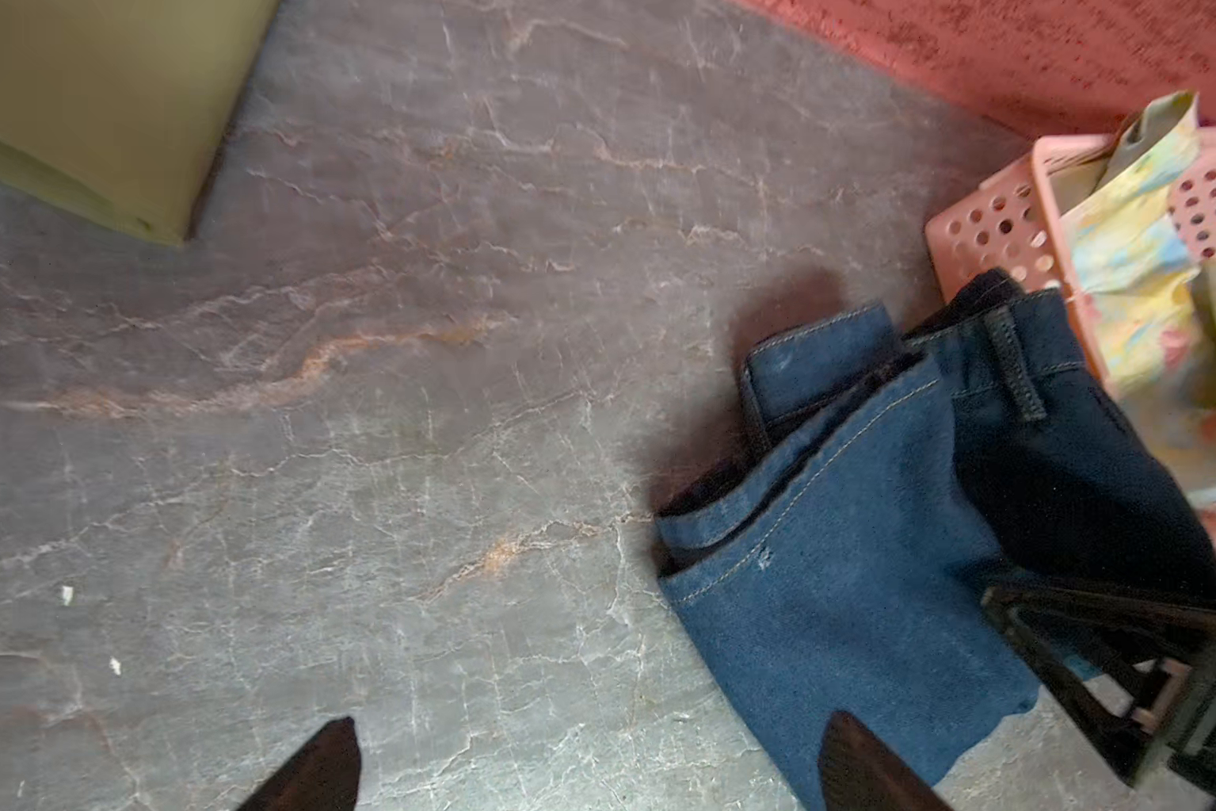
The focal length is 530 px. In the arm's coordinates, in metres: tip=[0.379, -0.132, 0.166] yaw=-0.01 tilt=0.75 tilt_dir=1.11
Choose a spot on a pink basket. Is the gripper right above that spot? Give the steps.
Pink basket: pixel (999, 227)
Where the gripper would land: (456, 626)
Error right in the image ≈ 0.331 m
Error up in the image ≈ 0.224 m
Image right, in the arm's axes = (cos(yaw), sin(yaw)) = (cos(-0.01), sin(-0.01)) = (1.000, -0.010)
Image up, in the arm's axes = (-sin(yaw), cos(yaw)) = (0.010, 1.000)
Move = error right × image right + error up × image up = 0.331 × (1.000, -0.010) + 0.224 × (0.010, 1.000) = (0.333, 0.221) m
Target = tip + move = (0.379, -0.132) + (0.333, 0.221) = (0.712, 0.089) m
Length of the move = √(0.333² + 0.221²) = 0.400 m
Lined up (within 0.02 m)? 0.400 ≥ 0.02, so no
